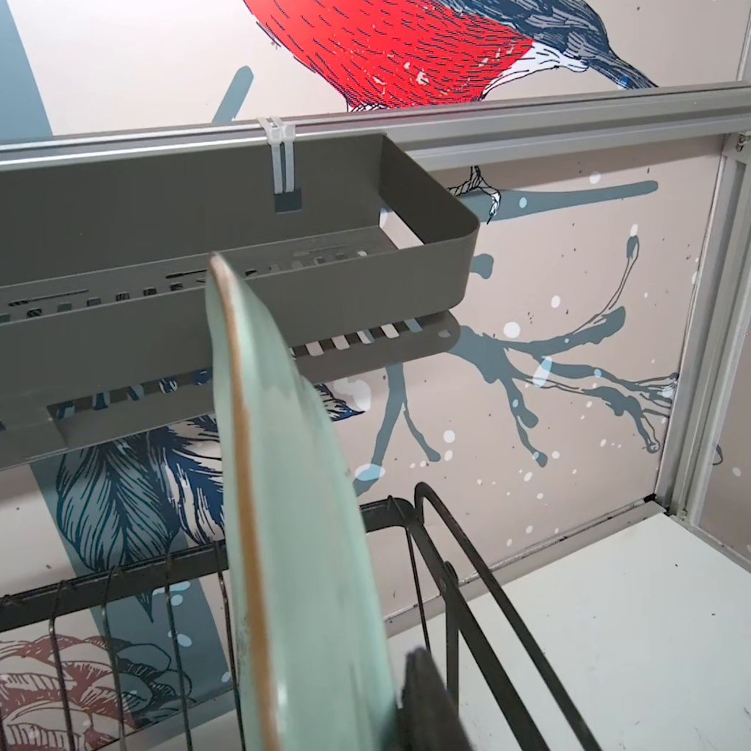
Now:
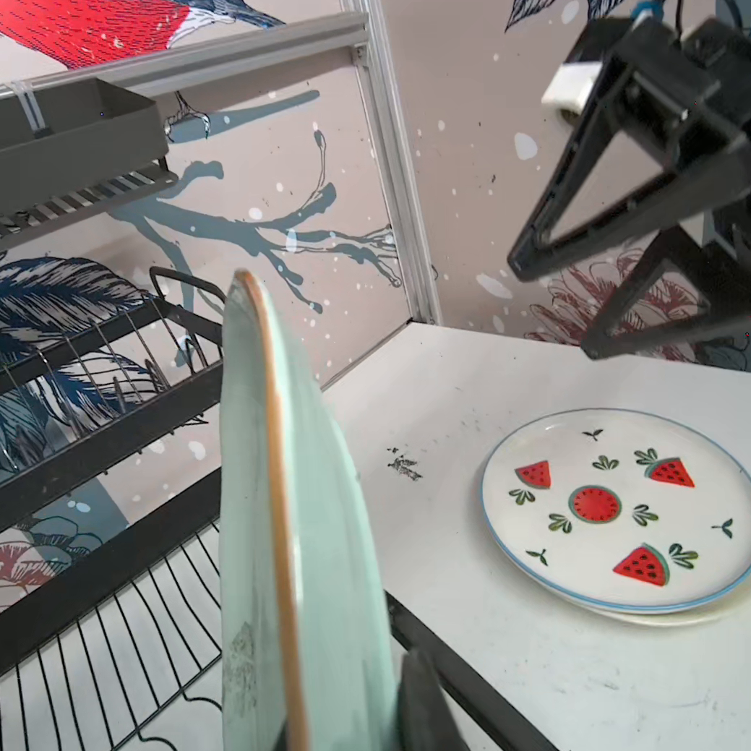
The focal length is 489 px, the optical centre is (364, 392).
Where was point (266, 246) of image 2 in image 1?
[509, 372]
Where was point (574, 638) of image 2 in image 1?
out of view
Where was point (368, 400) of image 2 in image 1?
[584, 639]
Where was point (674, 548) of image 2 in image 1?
out of view
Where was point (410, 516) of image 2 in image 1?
out of view
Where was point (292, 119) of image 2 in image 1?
[607, 215]
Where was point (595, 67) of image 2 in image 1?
out of view
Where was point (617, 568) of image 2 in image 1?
out of view
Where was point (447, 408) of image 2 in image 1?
[727, 749]
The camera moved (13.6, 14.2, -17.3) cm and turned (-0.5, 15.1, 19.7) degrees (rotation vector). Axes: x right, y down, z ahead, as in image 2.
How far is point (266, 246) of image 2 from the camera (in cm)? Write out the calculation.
Same point in image 1: (509, 372)
Lens distortion: small, but non-square pixels can throw off triangulation
Estimated depth ≈ 67.5 cm
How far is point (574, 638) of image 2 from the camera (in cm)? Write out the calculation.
Same point in image 1: out of view, so can't triangulate
Estimated depth ≈ 34.6 cm
